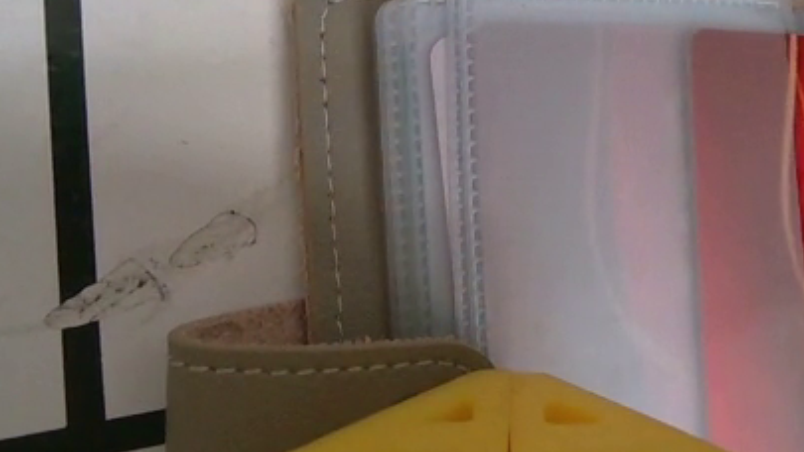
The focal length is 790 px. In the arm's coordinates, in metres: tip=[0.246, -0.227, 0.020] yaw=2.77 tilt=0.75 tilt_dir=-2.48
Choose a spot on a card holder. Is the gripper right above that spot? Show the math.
Card holder: at (334, 161)
Spot straight below the gripper: (467, 393)
Error right in the image ≈ -0.020 m
Error up in the image ≈ 0.031 m
Image right, in the arm's axes = (cos(yaw), sin(yaw)) = (cos(2.77), sin(2.77)) = (-0.932, 0.363)
Image up, in the arm's axes = (-sin(yaw), cos(yaw)) = (-0.363, -0.932)
Move = error right × image right + error up × image up = -0.020 × (-0.932, 0.363) + 0.031 × (-0.363, -0.932) = (0.007, -0.036) m
New position = tip + move = (0.246, -0.227) + (0.007, -0.036) = (0.253, -0.263) m
Length of the move = √(0.007² + (-0.036)²) = 0.037 m
Lined up (within 0.02 m)? 0.037 ≥ 0.02, so no
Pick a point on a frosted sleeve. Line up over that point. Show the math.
Frosted sleeve: at (582, 203)
Spot straight below the gripper: (467, 393)
Error right in the image ≈ 0.011 m
Error up in the image ≈ 0.026 m
Image right, in the arm's axes = (cos(yaw), sin(yaw)) = (cos(2.77), sin(2.77)) = (-0.932, 0.363)
Image up, in the arm's axes = (-sin(yaw), cos(yaw)) = (-0.363, -0.932)
Move = error right × image right + error up × image up = 0.011 × (-0.932, 0.363) + 0.026 × (-0.363, -0.932) = (-0.020, -0.020) m
New position = tip + move = (0.246, -0.227) + (-0.020, -0.020) = (0.226, -0.247) m
Length of the move = √((-0.020)² + (-0.020)²) = 0.028 m
Lined up to begin with (within 0.02 m)? 0.028 ≥ 0.02, so no
